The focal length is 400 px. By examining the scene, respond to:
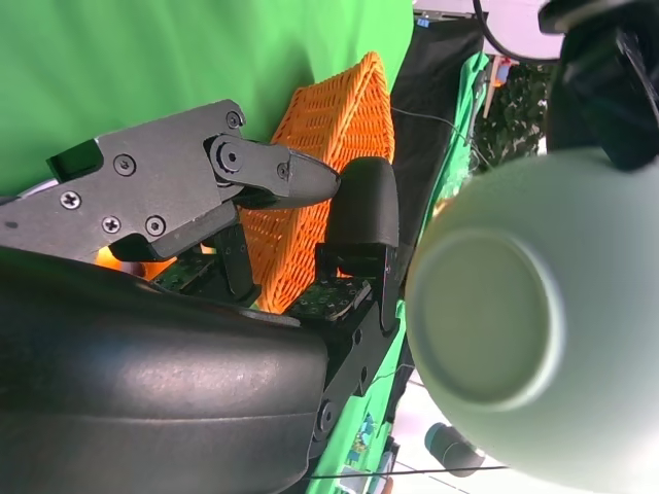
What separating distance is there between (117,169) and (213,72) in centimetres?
24.9

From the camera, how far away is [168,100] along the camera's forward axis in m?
0.274

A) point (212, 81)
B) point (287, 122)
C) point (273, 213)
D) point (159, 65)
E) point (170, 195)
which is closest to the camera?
point (170, 195)

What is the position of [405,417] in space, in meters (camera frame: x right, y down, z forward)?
(0.321, 0.788, 1.831)

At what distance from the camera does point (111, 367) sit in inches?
2.53

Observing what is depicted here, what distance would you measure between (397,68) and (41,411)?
799mm

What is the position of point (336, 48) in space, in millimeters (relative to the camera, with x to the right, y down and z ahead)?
(1, -246, 494)

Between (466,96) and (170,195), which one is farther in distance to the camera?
(466,96)

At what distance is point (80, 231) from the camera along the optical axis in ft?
0.286

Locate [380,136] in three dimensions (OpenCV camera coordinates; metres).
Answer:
(0.058, -0.142, 0.515)

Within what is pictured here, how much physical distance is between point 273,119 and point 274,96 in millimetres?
23

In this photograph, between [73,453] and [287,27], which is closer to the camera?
[73,453]

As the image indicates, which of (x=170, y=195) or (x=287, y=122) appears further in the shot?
(x=287, y=122)

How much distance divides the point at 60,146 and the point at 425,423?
1892 millimetres

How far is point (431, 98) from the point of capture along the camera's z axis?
42.87 inches

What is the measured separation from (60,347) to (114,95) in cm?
22.3

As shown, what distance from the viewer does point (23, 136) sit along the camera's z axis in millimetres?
196

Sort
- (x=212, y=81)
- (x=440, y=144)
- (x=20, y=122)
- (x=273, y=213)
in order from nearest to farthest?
(x=20, y=122), (x=212, y=81), (x=273, y=213), (x=440, y=144)

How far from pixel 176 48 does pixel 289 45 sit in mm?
158

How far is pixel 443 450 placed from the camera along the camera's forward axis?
1.370 m

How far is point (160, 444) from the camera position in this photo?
7.0 cm

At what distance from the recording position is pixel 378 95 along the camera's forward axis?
1.496ft

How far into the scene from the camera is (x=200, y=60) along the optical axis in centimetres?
29.3
